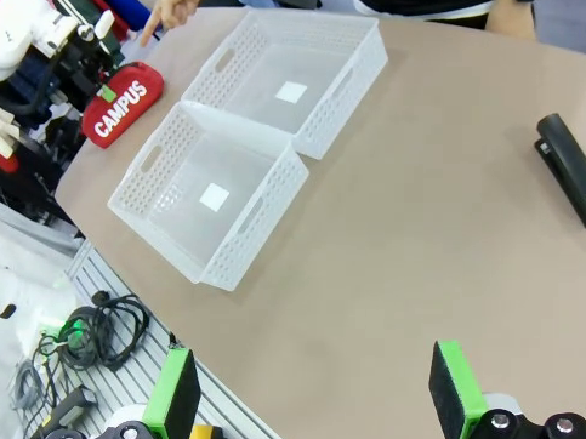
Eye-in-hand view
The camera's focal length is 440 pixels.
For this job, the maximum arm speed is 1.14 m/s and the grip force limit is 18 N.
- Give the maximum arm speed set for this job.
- 1.14 m/s
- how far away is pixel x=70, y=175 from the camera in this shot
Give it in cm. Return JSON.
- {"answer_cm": 98.7}
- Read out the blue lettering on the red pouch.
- The lettering on the red pouch is white, not blue, and it reads "CAMPUS".
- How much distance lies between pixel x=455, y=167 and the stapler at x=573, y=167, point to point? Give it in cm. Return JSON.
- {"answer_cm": 14.7}
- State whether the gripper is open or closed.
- The gripper is open, with its two jaws wide apart.
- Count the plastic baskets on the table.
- Two baskets
